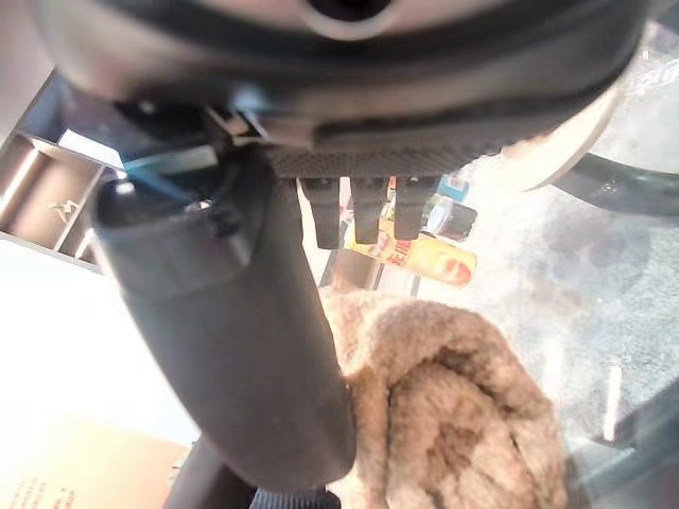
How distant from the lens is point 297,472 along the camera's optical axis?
0.273ft

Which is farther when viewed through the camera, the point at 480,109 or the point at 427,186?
the point at 427,186

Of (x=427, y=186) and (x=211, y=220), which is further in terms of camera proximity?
(x=427, y=186)

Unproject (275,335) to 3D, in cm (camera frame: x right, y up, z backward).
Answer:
(-1.3, -1.4, -6.6)

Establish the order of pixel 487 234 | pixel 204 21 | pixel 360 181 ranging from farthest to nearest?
pixel 487 234 > pixel 360 181 > pixel 204 21

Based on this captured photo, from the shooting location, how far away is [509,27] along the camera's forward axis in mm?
41

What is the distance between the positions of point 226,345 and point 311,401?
2.6 cm

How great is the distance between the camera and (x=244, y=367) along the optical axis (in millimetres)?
66

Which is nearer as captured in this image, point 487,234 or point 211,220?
point 211,220

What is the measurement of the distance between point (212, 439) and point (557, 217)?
0.408 metres

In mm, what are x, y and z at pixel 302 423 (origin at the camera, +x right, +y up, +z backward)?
(-9, -38, -77)

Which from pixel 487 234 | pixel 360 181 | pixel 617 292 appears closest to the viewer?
pixel 360 181

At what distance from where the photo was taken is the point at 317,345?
7.5cm

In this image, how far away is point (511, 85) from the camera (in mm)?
48

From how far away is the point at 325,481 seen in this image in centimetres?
8.6

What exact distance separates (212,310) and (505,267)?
42.9 centimetres

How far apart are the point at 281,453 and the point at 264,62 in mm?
82

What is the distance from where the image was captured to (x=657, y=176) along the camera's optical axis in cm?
26.9

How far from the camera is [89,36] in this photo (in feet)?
0.140

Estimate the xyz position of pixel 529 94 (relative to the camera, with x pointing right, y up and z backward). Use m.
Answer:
(0.029, 0.026, -0.049)

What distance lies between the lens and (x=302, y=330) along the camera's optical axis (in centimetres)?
7.0

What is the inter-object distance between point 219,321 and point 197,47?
44 mm
